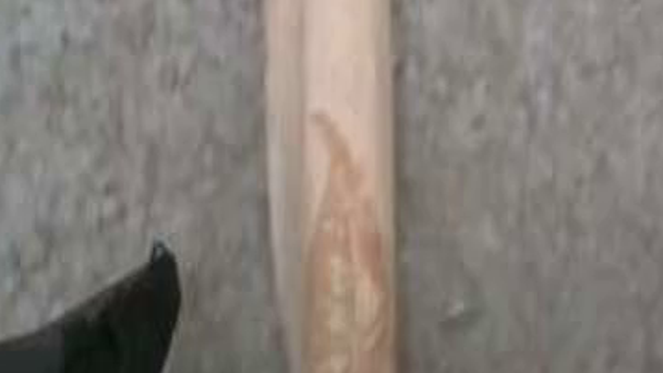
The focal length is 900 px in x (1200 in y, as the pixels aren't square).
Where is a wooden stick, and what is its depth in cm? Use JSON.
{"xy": [331, 194], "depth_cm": 11.8}
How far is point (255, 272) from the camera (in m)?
0.128
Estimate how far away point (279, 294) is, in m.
0.124
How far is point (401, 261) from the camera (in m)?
0.128
